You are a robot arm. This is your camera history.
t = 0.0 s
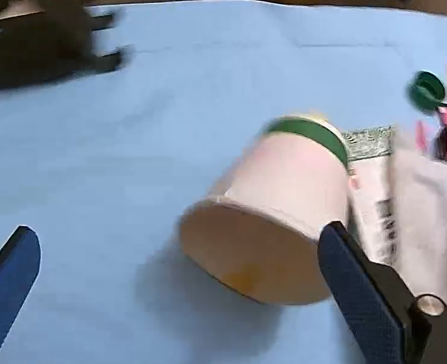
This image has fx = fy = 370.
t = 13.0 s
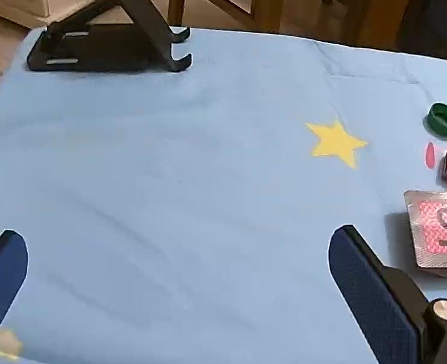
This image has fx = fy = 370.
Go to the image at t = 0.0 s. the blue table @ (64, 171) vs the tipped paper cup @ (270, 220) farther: the blue table
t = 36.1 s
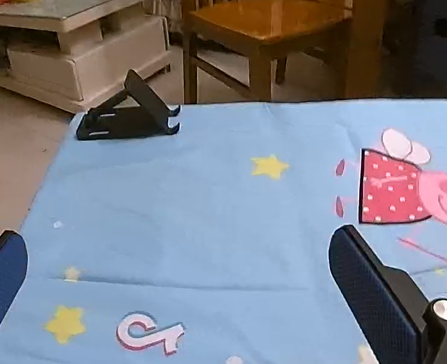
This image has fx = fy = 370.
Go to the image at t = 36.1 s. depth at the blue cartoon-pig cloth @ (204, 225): 15.0 in
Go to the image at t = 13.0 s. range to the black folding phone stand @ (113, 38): 12.1 in
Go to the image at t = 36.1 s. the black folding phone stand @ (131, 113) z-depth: 20.4 in
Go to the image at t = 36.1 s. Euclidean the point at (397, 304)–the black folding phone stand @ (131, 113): 19.2 in
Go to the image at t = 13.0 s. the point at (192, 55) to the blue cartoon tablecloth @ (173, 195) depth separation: 3.9 in
